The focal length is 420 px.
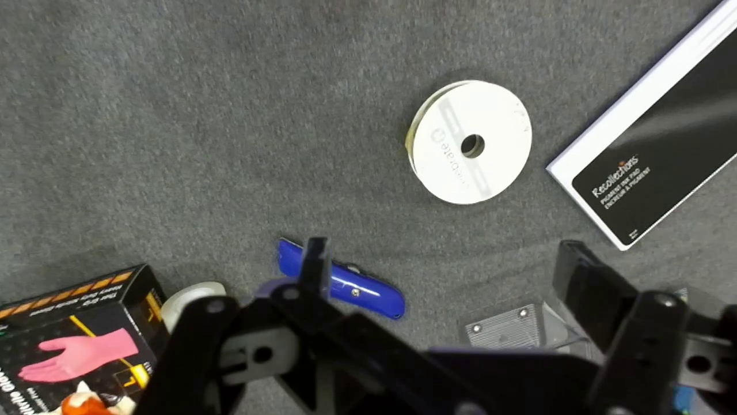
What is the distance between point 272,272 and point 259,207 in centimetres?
6.7

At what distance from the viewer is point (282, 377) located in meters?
0.115

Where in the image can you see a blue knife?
[368,291]

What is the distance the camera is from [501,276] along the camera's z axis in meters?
0.433

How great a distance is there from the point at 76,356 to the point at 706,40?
576 millimetres

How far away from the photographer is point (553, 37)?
0.347 meters

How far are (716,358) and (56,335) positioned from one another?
401mm

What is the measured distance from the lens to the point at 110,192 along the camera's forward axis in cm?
35.2

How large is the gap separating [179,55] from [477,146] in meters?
0.250

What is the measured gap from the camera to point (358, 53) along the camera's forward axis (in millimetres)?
334

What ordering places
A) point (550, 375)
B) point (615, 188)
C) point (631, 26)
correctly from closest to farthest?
1. point (550, 375)
2. point (631, 26)
3. point (615, 188)

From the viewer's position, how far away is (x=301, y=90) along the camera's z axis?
0.340 metres

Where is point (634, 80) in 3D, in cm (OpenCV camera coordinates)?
(23.3, -11.3, 37.0)

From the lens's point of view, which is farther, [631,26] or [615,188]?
[615,188]

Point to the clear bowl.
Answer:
(502, 328)

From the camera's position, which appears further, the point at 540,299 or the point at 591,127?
the point at 540,299

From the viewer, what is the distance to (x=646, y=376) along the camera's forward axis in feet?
0.260

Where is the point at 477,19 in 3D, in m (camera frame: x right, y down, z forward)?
(0.087, -0.150, 0.335)

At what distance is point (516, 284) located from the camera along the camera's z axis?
1.442 ft
